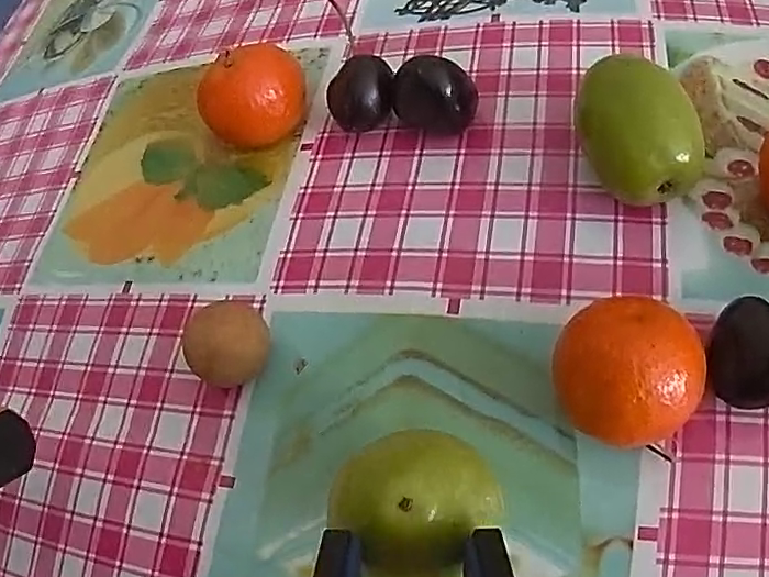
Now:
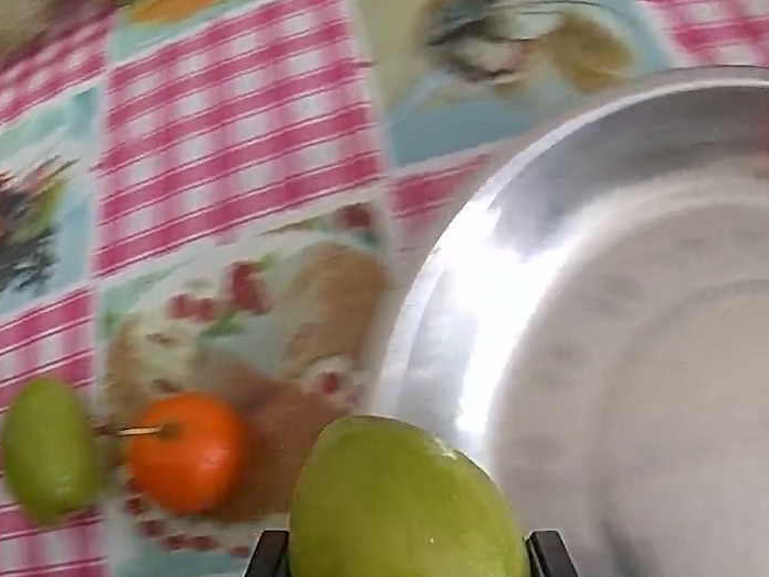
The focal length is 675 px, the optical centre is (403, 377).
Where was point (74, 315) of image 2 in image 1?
[626, 38]
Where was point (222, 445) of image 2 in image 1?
out of view
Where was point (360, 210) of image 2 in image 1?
out of view
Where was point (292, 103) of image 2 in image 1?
out of view
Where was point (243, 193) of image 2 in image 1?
out of view
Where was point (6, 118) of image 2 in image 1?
out of view
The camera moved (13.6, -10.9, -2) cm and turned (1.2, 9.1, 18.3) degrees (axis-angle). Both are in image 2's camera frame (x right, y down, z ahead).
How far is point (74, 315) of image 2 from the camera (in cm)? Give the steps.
In image 1: (626, 38)
Lens distortion: too large to triangulate
Depth by eye ≈ 24.5 cm
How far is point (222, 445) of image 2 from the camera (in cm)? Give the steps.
In image 1: out of view, so can't triangulate
Depth by eye ≈ 18.9 cm
